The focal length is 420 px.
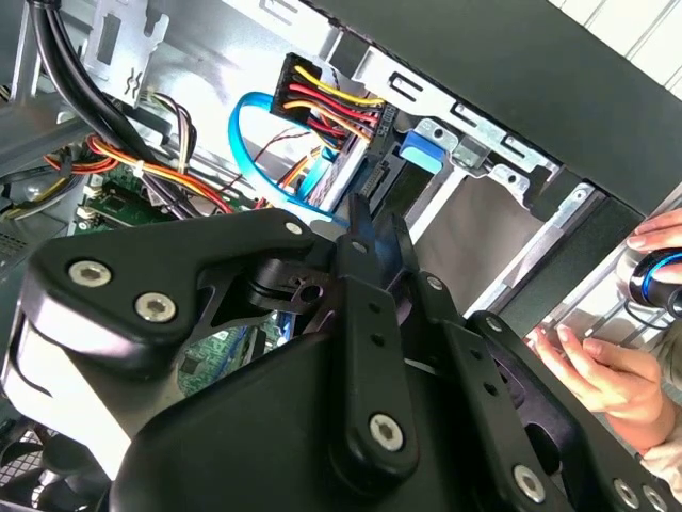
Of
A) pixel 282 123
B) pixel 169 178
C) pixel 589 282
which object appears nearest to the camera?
pixel 169 178

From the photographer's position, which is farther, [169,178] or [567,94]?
[169,178]

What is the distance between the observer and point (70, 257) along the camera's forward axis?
71 mm

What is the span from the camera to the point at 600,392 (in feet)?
1.27

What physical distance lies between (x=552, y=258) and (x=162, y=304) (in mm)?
150

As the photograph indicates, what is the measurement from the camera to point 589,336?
1.333 ft

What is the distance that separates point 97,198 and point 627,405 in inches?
19.15

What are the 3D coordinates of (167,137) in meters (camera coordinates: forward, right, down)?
(0.311, -0.128, -0.086)

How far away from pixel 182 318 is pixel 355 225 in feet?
0.24

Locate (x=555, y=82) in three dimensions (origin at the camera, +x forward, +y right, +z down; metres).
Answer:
(0.134, 0.069, -0.055)

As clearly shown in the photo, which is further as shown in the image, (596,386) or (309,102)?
(596,386)

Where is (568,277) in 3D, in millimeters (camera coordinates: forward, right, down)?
(171, 93, 10)

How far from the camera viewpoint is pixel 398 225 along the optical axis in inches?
5.94

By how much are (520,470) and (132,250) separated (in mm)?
78

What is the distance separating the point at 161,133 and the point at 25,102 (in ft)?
0.36

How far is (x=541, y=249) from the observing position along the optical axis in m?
0.17

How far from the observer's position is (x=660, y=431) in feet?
1.31

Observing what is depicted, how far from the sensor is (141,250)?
3.15 inches

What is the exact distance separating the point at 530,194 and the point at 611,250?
3.8cm

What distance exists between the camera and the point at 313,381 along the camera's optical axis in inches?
3.04

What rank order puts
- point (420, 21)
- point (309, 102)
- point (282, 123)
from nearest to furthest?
1. point (420, 21)
2. point (309, 102)
3. point (282, 123)

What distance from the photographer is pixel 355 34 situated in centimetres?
13.2

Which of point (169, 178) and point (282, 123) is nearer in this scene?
point (169, 178)
